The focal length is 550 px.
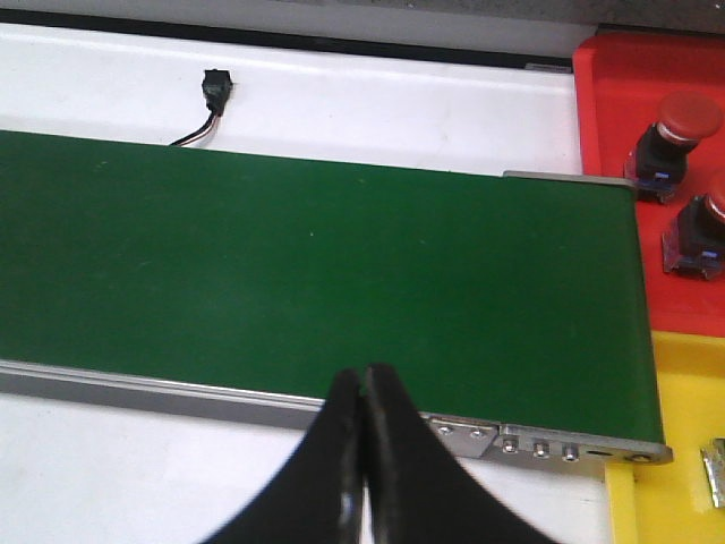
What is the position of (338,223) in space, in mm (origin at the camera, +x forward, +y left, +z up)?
(320, 16, 21)

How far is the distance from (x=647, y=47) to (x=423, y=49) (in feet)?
0.579

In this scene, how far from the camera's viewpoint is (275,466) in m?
0.323

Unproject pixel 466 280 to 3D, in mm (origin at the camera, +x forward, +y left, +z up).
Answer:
(302, -54, -11)

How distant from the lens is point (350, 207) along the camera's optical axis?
325 millimetres

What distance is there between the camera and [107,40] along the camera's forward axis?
1.642ft

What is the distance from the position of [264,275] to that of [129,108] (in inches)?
9.76

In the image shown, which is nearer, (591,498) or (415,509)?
(415,509)

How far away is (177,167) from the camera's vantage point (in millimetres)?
341

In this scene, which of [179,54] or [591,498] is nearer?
[591,498]

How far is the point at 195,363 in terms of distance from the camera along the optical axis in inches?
11.15

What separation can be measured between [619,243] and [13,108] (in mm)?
473

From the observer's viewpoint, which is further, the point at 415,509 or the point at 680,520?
the point at 680,520

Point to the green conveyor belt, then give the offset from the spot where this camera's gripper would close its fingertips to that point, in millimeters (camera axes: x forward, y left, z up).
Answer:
(317,272), offset (189, 28, 25)

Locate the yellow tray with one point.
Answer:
[685, 397]

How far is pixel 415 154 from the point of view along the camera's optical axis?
1.420 ft

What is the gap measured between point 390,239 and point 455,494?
24.8cm

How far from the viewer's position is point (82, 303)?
0.984ft

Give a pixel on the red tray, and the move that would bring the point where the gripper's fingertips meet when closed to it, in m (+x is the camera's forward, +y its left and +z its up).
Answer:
(613, 91), offset (0.338, -0.200, 0.169)

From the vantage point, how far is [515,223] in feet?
1.041
